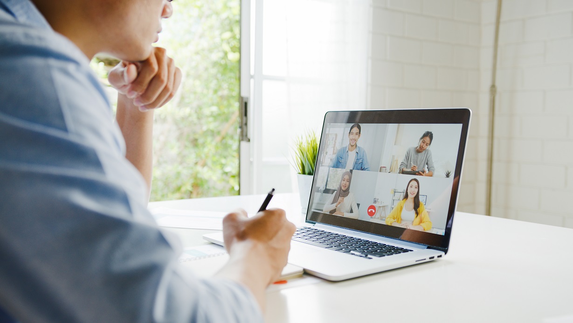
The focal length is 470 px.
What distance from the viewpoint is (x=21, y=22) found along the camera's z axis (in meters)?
0.36

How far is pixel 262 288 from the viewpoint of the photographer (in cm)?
49

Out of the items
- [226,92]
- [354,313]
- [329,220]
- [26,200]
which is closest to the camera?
[26,200]

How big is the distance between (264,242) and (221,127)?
4.25 m

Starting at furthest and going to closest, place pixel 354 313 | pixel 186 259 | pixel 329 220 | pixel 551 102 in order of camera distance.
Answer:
pixel 551 102 → pixel 329 220 → pixel 186 259 → pixel 354 313

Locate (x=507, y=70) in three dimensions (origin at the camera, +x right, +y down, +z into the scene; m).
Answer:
(1.37, -0.56, 2.88)

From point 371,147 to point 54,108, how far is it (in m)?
0.69

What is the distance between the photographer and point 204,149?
15.6ft

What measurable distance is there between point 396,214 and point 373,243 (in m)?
0.07

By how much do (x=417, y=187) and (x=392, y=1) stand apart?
2.17 meters

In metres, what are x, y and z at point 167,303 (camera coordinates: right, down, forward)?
(-0.08, 0.10, 0.33)

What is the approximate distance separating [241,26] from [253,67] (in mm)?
227

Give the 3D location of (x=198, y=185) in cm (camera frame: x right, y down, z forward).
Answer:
(-89, 24, 475)

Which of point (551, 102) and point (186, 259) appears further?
point (551, 102)

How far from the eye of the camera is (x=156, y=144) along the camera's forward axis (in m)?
4.70

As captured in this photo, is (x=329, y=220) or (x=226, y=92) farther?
(x=226, y=92)

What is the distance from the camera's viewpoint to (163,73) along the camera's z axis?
3.00ft

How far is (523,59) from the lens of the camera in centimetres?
278

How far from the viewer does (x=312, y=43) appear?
2461mm

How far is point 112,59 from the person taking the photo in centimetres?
297

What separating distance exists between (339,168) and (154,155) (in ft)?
13.1

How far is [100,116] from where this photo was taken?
1.12 feet

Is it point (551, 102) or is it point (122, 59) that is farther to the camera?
point (551, 102)
